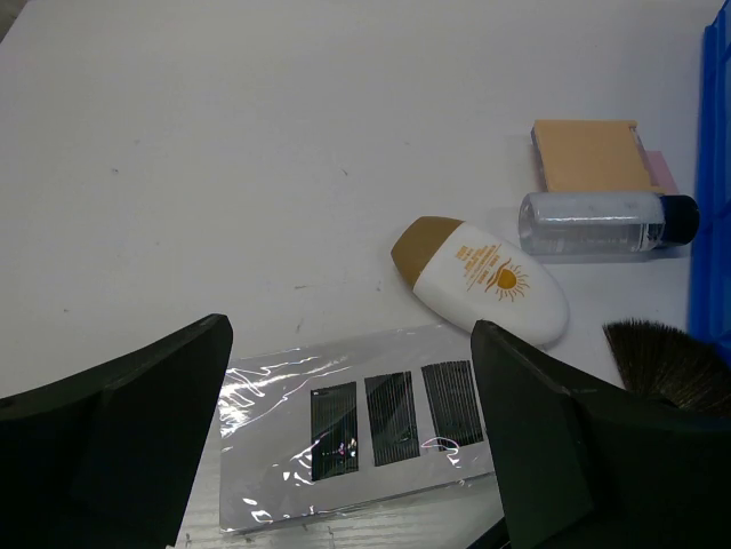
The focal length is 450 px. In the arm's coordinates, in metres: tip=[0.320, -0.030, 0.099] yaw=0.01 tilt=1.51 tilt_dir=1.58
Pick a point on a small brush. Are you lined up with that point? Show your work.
Small brush: pixel (664, 365)
Where the gripper would land, going straight down: (358, 415)
Gap right in the picture ~ 0.153 m
Gap up in the picture ~ 0.022 m
Picture right, in the arm's axes = (cos(yaw), sin(yaw)) = (cos(0.01), sin(0.01)) = (1.000, 0.010)
Picture up, in the arm's axes = (-sin(yaw), cos(yaw)) = (-0.010, 1.000)
Move = gap right * picture right + gap up * picture up = 0.153 * (1.000, 0.010) + 0.022 * (-0.010, 1.000) = (0.153, 0.024) m
Goal = tip + move = (0.320, -0.030) + (0.153, 0.024) = (0.473, -0.006) m
Distance to move = sqrt(0.153**2 + 0.024**2) = 0.155 m
Lined up (within 0.02 m)? 0.155 >= 0.02, so no
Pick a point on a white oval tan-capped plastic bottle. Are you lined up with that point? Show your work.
White oval tan-capped plastic bottle: pixel (471, 275)
Where the gripper would land, going straight down: (358, 415)
Gap right in the picture ~ 0.059 m
Gap up in the picture ~ 0.064 m
Picture right, in the arm's axes = (cos(yaw), sin(yaw)) = (cos(0.01), sin(0.01)) = (1.000, 0.010)
Picture up, in the arm's axes = (-sin(yaw), cos(yaw)) = (-0.010, 1.000)
Move = gap right * picture right + gap up * picture up = 0.059 * (1.000, 0.010) + 0.064 * (-0.010, 1.000) = (0.058, 0.065) m
Goal = tip + move = (0.320, -0.030) + (0.058, 0.065) = (0.378, 0.035) m
Distance to move = sqrt(0.058**2 + 0.065**2) = 0.087 m
Lined up (within 0.02 m)? 0.087 >= 0.02, so no
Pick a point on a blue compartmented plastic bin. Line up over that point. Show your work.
Blue compartmented plastic bin: pixel (712, 246)
Where the gripper would land, going straight down: (358, 415)
Gap right in the picture ~ 0.193 m
Gap up in the picture ~ 0.084 m
Picture right, in the arm's axes = (cos(yaw), sin(yaw)) = (cos(0.01), sin(0.01)) = (1.000, 0.010)
Picture up, in the arm's axes = (-sin(yaw), cos(yaw)) = (-0.010, 1.000)
Move = gap right * picture right + gap up * picture up = 0.193 * (1.000, 0.010) + 0.084 * (-0.010, 1.000) = (0.192, 0.086) m
Goal = tip + move = (0.320, -0.030) + (0.192, 0.086) = (0.512, 0.056) m
Distance to move = sqrt(0.192**2 + 0.086**2) = 0.210 m
Lined up before the move (within 0.02 m)? 0.210 >= 0.02, so no
